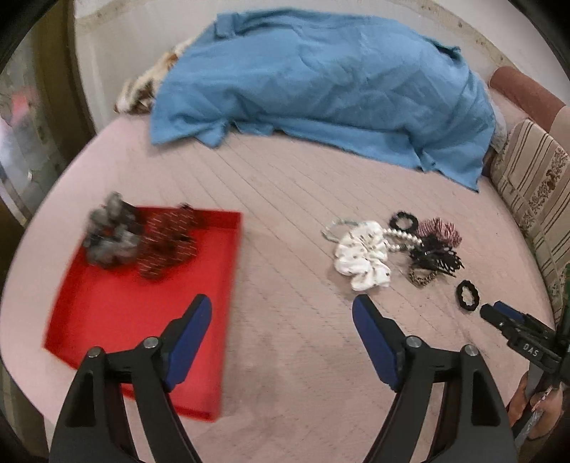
(1) Say the depth of pixel (317,108). Use mm. Leave out the unit.
Solution: 431
(2) Which is at less depth: pixel (333,143) or the grey scrunchie at (109,232)?
Solution: grey scrunchie at (109,232)
(3) depth of pixel (292,380)
Use mm. Leave out the unit.
Solution: 186
(4) Can you tell me which is farther away, pixel (197,197) or pixel (108,227)?
Solution: pixel (197,197)
